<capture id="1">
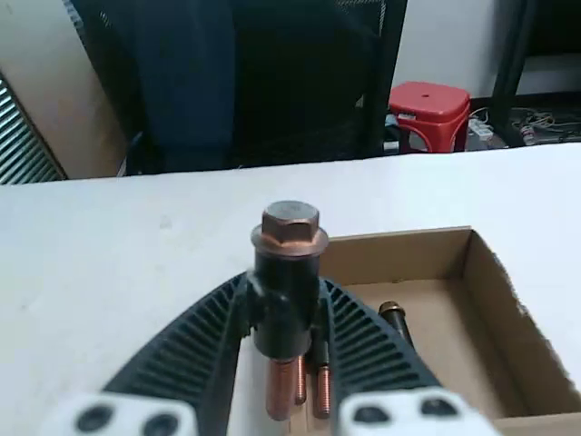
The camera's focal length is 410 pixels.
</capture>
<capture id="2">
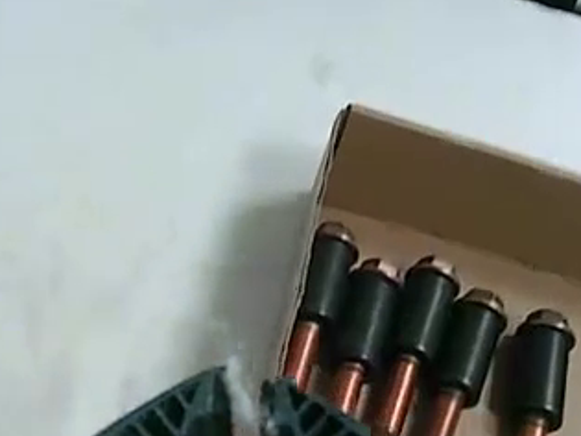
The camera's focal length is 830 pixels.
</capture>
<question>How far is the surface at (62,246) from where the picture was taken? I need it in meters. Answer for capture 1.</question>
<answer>approx. 0.399 m</answer>
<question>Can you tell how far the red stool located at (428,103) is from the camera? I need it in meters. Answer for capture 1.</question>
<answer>approx. 1.177 m</answer>
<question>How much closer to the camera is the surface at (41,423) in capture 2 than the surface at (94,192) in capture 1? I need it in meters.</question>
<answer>0.231 m</answer>
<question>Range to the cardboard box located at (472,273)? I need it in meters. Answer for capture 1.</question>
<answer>approx. 0.305 m</answer>
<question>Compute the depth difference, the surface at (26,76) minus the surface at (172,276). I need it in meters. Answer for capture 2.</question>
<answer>approx. 0.048 m</answer>
